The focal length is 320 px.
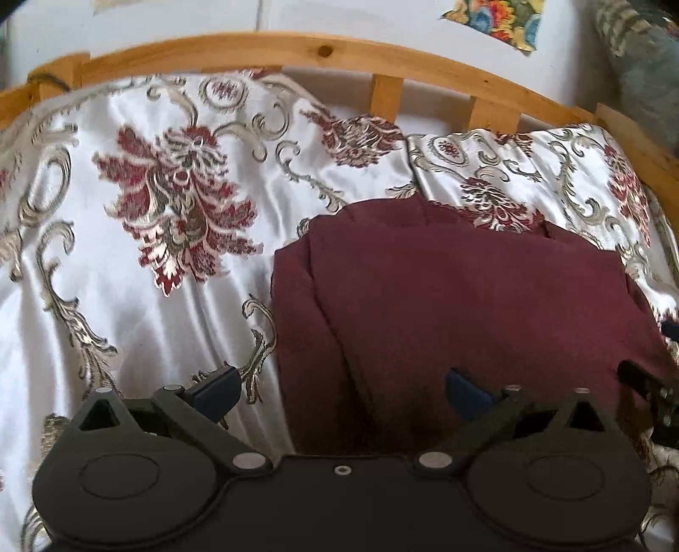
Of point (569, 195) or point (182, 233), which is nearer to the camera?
point (182, 233)

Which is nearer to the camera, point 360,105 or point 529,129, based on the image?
point 360,105

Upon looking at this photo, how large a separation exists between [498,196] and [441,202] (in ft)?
0.287

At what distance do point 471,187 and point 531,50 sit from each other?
1.490 ft

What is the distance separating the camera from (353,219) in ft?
0.914

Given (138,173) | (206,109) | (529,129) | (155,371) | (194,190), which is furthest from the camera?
(529,129)

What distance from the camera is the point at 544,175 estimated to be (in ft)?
1.327

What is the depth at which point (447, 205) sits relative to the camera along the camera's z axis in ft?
1.029

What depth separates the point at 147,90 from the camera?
0.237 metres

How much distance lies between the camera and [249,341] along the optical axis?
19.6cm

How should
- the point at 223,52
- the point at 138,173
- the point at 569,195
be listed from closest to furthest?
1. the point at 138,173
2. the point at 223,52
3. the point at 569,195

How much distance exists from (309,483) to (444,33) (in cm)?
64.3

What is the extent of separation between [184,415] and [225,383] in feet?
0.136

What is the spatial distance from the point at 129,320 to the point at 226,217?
130mm

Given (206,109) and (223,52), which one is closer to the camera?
(206,109)

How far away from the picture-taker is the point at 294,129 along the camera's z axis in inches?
14.19

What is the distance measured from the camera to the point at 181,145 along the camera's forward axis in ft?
0.814

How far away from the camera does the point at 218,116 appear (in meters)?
0.289

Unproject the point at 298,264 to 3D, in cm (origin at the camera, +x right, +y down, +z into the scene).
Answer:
(-3.4, -2.2, 23.8)

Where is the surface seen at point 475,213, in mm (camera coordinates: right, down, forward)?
(150, -92, 333)

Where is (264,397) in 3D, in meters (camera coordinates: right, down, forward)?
(-0.046, 0.060, 0.174)

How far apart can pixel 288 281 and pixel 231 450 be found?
0.172 meters

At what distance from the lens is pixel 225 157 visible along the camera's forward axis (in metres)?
0.278
